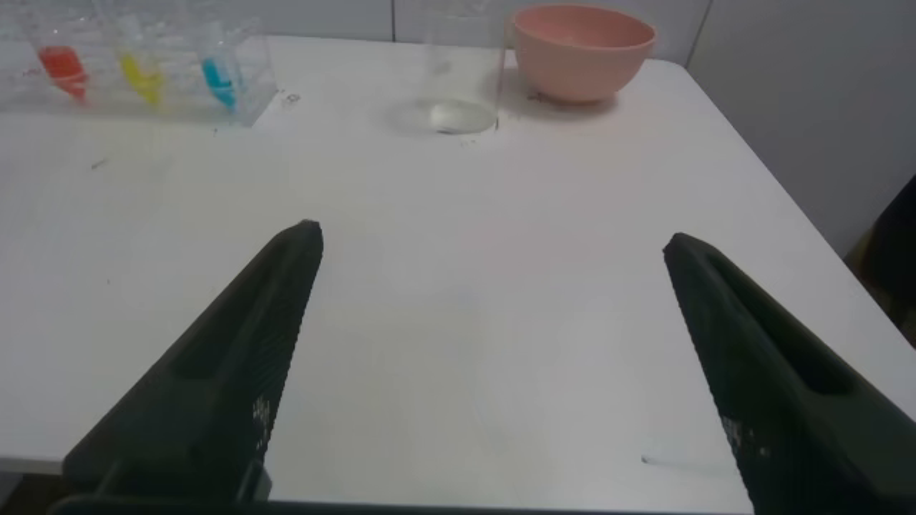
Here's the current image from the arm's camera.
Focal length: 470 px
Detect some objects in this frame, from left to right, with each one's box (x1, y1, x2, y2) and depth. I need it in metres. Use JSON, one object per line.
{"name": "clear test tube rack", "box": [0, 0, 276, 126], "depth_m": 0.443}
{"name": "tube with red liquid", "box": [17, 1, 89, 103], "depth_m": 0.395}
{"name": "tube with yellow liquid", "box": [117, 14, 165, 107], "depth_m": 0.437}
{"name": "tube with blue liquid", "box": [198, 21, 240, 112], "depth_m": 0.411}
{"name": "clear glass beaker", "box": [424, 9, 505, 134], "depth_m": 0.396}
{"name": "pink bowl", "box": [512, 4, 656, 103], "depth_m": 0.433}

